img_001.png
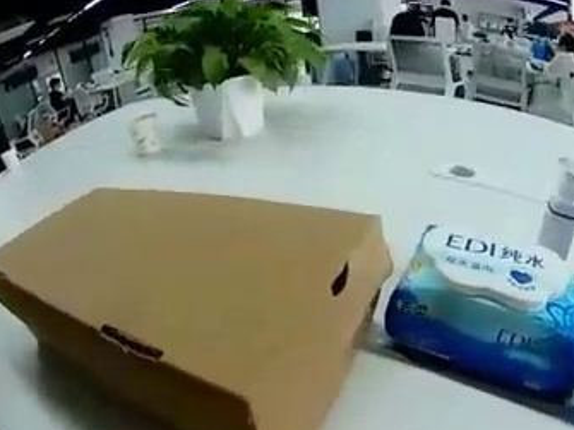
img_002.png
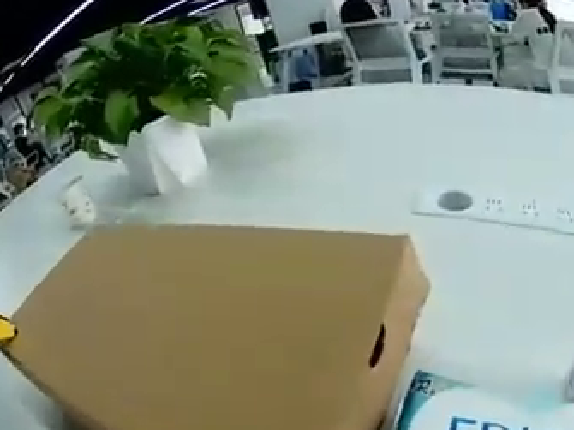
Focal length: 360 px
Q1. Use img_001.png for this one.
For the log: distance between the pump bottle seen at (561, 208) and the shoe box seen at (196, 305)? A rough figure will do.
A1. about 0.27m

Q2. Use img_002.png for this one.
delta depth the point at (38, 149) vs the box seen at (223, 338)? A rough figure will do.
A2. about 4.58m

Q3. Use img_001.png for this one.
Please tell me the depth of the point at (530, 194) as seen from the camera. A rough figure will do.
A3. about 0.42m

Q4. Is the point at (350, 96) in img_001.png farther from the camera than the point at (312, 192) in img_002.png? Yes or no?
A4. yes

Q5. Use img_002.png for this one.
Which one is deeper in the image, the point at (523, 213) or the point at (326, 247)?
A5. the point at (523, 213)

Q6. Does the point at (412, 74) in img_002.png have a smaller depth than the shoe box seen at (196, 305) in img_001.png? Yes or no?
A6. no

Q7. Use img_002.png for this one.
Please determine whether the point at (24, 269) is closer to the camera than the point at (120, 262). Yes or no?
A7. no

